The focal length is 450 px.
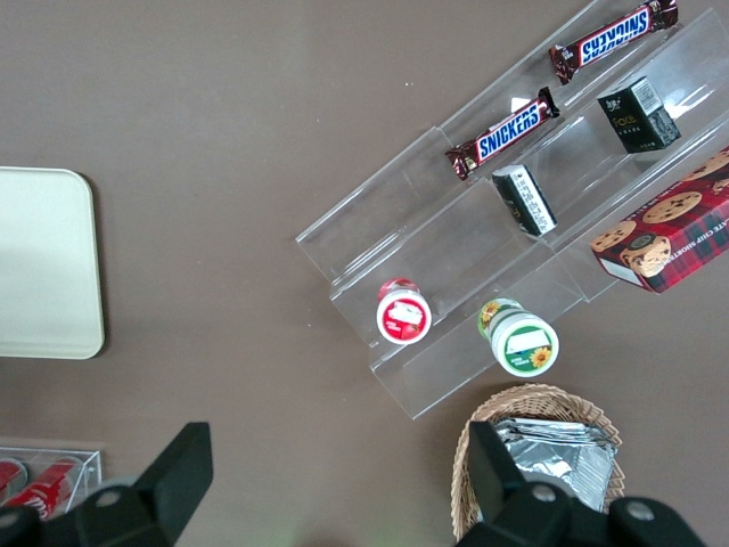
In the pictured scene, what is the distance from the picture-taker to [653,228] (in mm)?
363

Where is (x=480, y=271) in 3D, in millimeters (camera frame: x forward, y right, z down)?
(594, 143, 2)

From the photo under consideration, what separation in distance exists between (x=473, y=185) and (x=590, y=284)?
174 millimetres

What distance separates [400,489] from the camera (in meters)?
0.66

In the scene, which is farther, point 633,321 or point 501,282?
point 633,321

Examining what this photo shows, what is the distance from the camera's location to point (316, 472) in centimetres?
65.4

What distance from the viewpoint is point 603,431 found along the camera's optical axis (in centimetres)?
57.5

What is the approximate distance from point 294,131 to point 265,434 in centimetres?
41.7

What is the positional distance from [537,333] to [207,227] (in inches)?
16.54

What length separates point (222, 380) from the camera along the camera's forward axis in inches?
24.65

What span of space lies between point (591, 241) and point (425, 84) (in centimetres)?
26.9

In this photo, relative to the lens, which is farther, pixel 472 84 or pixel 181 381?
pixel 181 381

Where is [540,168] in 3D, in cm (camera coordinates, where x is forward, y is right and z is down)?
(56.9, 21.2, -12.8)

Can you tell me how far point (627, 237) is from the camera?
0.38 m

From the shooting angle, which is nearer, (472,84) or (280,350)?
(472,84)

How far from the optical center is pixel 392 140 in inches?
22.16

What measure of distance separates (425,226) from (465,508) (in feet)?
1.29

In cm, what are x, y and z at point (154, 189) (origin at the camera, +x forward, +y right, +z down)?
(57.2, -27.4, -10.1)

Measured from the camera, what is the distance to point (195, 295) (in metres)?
0.60

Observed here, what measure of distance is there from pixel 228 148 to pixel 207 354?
27.7 cm

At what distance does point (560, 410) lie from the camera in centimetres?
60.3
